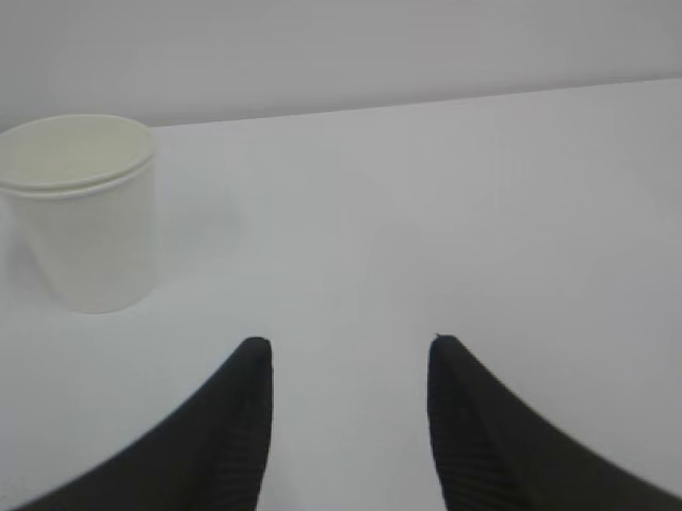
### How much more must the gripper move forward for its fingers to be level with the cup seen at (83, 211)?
12.1 cm

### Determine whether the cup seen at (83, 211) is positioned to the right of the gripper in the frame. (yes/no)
no

